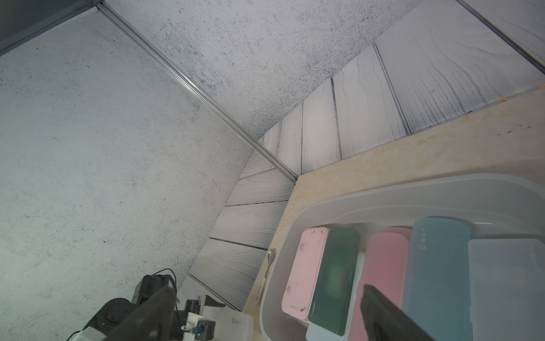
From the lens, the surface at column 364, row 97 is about 0.51m away.
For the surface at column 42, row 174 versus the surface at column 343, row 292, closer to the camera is the surface at column 343, row 292.
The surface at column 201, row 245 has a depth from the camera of 0.70m.
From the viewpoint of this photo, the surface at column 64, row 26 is 0.58m away.
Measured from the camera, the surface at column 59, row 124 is 0.54m away.
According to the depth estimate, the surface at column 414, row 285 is 0.29m from the camera.
